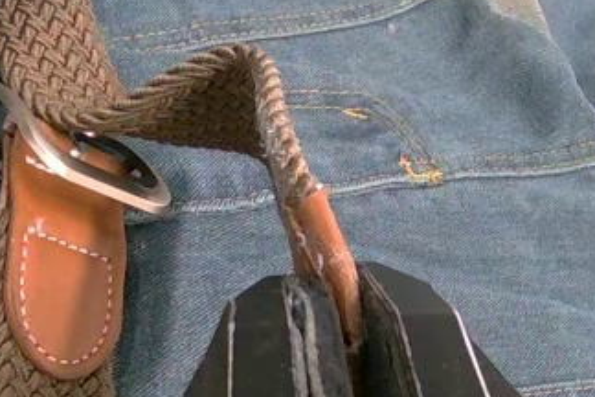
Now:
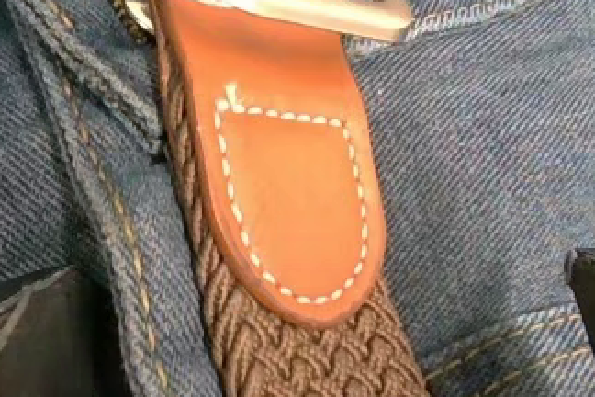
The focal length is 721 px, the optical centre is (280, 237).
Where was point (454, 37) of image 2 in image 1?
[208, 218]
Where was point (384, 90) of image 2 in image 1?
[147, 246]
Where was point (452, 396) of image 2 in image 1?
out of view
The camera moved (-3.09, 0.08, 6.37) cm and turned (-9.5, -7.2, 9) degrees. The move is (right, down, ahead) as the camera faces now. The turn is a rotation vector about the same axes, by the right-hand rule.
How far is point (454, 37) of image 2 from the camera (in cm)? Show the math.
Same point in image 1: (208, 218)
Lens distortion: small
Corrected for the turn = (208, 218) rotated by (9.5, 7.2, -9) degrees = (287, 102)
Parallax in x = 287 - 454 = -167 px
Pixels from centre = 287 - 280 = 7 px
Depth = (focal length * move right - pixels from centre * move ahead) / parallax = (721 * (-3.09) - 7 * 6.37) / (-167) = (-2227.89 - 44.59) / (-167) = -2272.48 / (-167) = 13.6 cm
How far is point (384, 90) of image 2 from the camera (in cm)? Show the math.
Same point in image 1: (147, 246)
Lens distortion: small
Corrected for the turn = (147, 246) rotated by (9.5, 7.2, -9) degrees = (232, 140)
Parallax in x = 232 - 384 = -152 px
Pixels from centre = 232 - 280 = -48 px
Depth = (focal length * move right - pixels from centre * move ahead) / parallax = (721 * (-3.09) - (-48) * 6.37) / (-152) = (-2227.89 - (-305.76)) / (-152) = -1922.13 / (-152) = 12.6 cm
